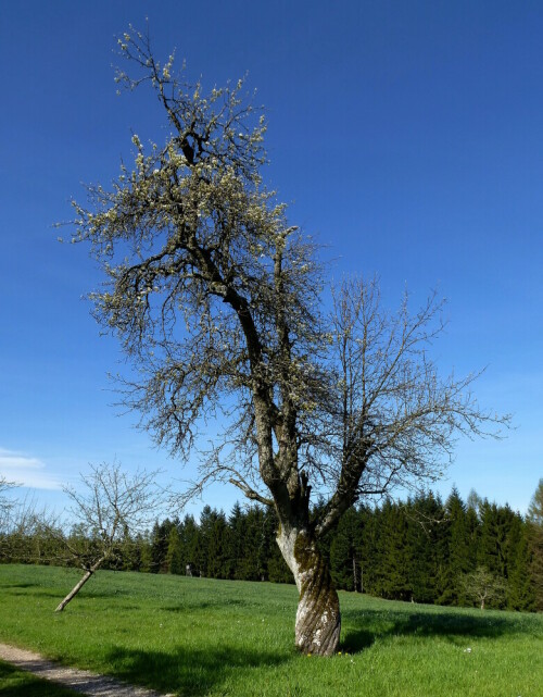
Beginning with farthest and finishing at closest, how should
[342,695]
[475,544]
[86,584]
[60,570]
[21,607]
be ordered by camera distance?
[475,544] → [60,570] → [86,584] → [21,607] → [342,695]

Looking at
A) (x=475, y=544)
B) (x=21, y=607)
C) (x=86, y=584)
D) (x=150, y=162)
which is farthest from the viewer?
(x=475, y=544)

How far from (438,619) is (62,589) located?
912 inches

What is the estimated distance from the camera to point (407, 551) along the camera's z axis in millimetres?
69125

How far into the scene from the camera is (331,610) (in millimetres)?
12016

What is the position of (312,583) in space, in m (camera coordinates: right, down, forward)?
(0.92, 5.31, 12.19)

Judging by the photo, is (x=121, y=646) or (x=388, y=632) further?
(x=388, y=632)

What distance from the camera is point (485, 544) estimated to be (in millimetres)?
63156

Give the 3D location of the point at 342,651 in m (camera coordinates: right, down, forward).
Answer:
(1.63, 6.93, 12.30)

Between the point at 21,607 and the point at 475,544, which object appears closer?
the point at 21,607

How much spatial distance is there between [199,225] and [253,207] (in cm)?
134

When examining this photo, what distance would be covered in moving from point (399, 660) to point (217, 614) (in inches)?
480

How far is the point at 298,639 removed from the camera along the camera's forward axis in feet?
39.4

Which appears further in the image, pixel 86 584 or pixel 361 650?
pixel 86 584

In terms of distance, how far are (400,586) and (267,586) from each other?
2010 cm

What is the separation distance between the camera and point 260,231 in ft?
41.0

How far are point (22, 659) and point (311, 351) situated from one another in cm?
985

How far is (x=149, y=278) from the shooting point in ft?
42.9

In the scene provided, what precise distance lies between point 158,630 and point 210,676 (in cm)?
724

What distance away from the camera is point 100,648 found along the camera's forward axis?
12.8 meters

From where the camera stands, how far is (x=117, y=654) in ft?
40.1

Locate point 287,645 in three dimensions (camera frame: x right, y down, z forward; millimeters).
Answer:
(363, 6841, 12414)

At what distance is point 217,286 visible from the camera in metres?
12.7
